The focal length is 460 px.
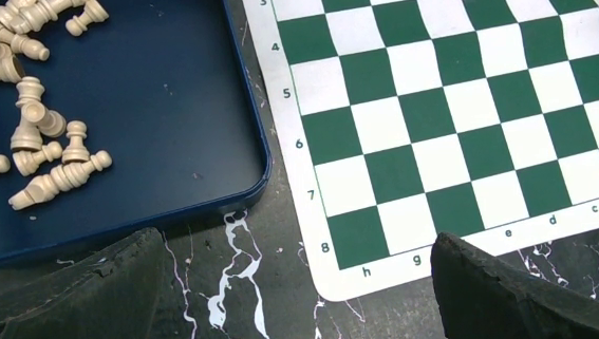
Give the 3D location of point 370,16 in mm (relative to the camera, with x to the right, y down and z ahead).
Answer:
(54, -115, 348)

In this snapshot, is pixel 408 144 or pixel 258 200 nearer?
pixel 258 200

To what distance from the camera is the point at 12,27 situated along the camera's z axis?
0.991 feet

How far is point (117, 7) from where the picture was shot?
32.7 centimetres

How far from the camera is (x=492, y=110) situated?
345mm

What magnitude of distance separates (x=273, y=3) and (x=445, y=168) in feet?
0.574

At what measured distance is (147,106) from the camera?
1.037 feet

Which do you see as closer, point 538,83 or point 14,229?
point 14,229

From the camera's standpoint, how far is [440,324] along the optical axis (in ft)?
1.017

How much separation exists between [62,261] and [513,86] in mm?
345

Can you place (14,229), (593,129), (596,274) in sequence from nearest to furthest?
(14,229), (596,274), (593,129)

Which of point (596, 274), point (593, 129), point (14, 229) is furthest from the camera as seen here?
point (593, 129)

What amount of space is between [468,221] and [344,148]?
0.104 metres

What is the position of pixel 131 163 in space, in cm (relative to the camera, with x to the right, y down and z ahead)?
(-11.3, -0.4, 30.8)

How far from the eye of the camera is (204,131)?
317mm

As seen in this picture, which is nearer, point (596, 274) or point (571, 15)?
point (596, 274)

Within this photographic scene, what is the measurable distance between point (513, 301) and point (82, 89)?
0.305 m

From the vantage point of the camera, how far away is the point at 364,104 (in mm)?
334

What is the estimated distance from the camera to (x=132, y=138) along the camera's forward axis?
0.311 metres

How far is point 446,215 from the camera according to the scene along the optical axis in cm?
32.5

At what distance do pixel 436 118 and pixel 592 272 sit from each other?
6.40 inches

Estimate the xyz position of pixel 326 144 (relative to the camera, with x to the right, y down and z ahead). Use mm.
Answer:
(20, -18, 325)

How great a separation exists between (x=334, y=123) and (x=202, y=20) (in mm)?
120
